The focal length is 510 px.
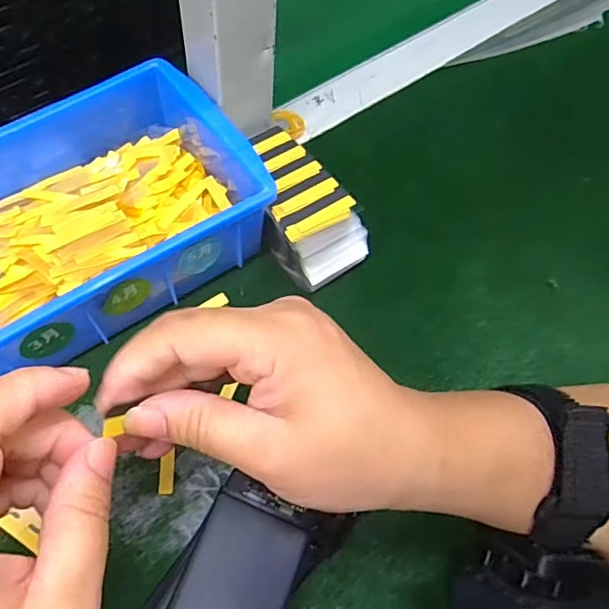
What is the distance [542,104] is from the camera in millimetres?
427

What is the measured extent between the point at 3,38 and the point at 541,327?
370 millimetres

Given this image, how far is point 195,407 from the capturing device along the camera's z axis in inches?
6.90

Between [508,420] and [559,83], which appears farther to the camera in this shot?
[559,83]

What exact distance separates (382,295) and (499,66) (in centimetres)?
25.1

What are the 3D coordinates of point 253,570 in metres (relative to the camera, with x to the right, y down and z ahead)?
(-0.021, 0.109, 0.207)

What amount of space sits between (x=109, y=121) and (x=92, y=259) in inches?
4.08

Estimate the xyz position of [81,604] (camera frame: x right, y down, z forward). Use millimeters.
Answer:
(-62, 84, 136)

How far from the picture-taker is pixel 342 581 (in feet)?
0.81

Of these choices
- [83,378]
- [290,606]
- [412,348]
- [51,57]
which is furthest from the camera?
[51,57]

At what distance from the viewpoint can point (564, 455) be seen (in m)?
0.20

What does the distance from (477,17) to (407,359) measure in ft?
1.18

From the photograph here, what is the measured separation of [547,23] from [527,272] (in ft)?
0.88

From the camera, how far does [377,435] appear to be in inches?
6.61

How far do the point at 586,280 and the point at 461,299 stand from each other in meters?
0.08

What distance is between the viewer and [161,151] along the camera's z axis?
1.108 ft

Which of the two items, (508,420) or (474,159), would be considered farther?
(474,159)

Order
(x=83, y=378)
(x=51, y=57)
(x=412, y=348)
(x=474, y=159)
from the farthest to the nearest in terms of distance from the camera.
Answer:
(x=474, y=159) > (x=51, y=57) > (x=412, y=348) > (x=83, y=378)

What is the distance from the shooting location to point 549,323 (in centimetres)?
32.9

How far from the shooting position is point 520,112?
1.384ft

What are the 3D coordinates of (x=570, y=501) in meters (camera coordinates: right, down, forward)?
(0.096, 0.072, 0.196)

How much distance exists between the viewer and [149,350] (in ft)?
0.53

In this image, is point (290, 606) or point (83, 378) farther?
point (290, 606)
